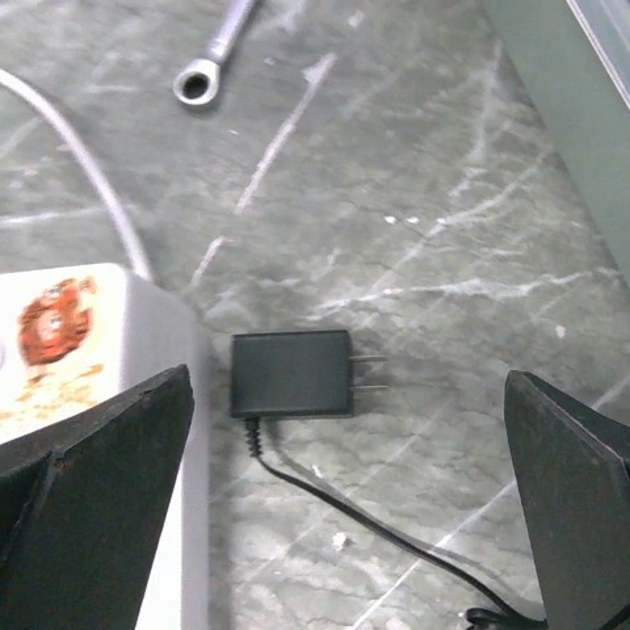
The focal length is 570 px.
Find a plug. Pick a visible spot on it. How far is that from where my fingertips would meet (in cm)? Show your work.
Where the fingertips would meet: pixel (349, 384), depth ≈ 14.9 cm
Plug: pixel (289, 366), depth ≈ 23.0 cm
Ahead = object depth - fingertip depth = 23.0 - 14.9 = 8.1 cm
Right of the fingertips ≈ -2.7 cm
Down from the fingertips ≈ 0.3 cm
Distance = sqrt(ahead^2 + right^2 + down^2) = sqrt(8.1^2 + (-2.7)^2 + 0.3^2) = 8.5 cm
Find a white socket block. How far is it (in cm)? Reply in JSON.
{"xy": [68, 331], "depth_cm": 16.9}
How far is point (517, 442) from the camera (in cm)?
13.6
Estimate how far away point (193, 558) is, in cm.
22.1
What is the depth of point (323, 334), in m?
0.232
